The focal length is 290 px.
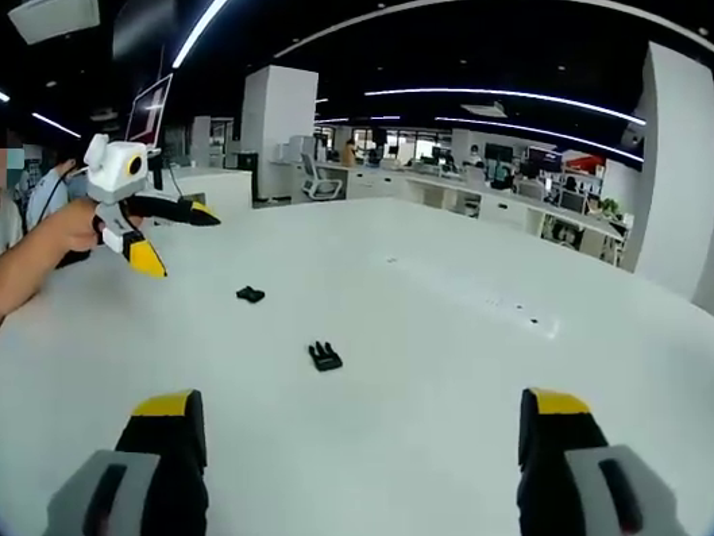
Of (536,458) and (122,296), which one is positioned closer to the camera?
(536,458)

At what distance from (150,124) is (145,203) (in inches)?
24.30

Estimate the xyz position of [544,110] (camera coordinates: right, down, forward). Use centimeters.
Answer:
(330.4, -283.1, 369.0)

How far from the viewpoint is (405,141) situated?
197.21 inches

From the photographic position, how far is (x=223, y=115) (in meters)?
4.550

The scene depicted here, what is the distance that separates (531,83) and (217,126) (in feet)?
18.142

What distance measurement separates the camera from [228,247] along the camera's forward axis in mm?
474

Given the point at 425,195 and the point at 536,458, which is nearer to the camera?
the point at 536,458

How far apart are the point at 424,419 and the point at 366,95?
573.9cm

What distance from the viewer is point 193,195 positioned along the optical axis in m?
1.730

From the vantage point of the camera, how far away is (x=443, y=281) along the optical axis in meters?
0.436

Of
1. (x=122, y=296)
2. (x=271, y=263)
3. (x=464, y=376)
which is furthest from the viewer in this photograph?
(x=271, y=263)

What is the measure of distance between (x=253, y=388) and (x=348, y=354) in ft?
0.298

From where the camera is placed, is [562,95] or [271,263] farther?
[562,95]

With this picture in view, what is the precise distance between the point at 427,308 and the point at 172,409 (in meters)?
0.311

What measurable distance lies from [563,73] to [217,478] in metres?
4.595

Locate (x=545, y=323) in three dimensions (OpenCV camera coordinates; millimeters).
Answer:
(263, 76, 331)

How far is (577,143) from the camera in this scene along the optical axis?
387.3 cm

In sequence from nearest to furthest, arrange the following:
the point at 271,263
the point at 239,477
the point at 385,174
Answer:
the point at 239,477, the point at 271,263, the point at 385,174

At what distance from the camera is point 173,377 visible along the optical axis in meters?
0.182

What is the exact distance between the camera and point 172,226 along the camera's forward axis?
0.591 m

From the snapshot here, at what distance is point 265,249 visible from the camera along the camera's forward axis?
48.5cm

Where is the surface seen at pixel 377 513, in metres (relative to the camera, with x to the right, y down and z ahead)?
(0.010, 0.130, 0.110)
